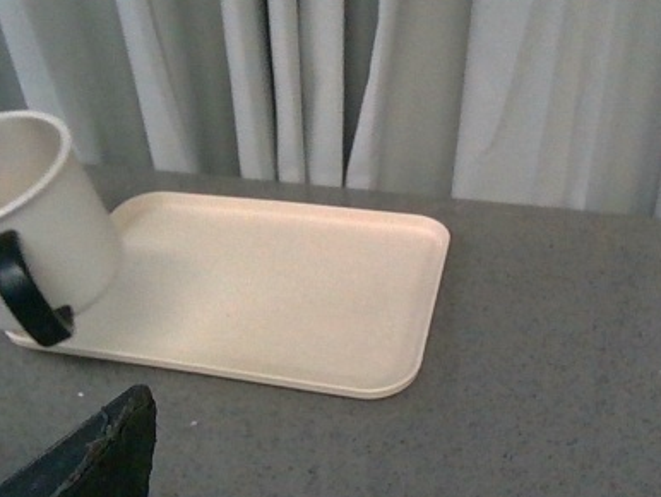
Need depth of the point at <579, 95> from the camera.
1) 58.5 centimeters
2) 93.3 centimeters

1) 58.5 centimeters

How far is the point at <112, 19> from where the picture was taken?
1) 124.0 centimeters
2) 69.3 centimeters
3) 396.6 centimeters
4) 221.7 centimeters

2) 69.3 centimeters

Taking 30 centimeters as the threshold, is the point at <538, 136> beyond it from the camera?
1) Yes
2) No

1) Yes

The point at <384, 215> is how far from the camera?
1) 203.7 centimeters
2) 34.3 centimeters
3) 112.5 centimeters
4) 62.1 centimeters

4) 62.1 centimeters

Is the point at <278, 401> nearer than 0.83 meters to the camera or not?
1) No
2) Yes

2) Yes

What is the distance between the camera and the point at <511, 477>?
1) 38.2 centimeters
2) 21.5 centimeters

1) 38.2 centimeters

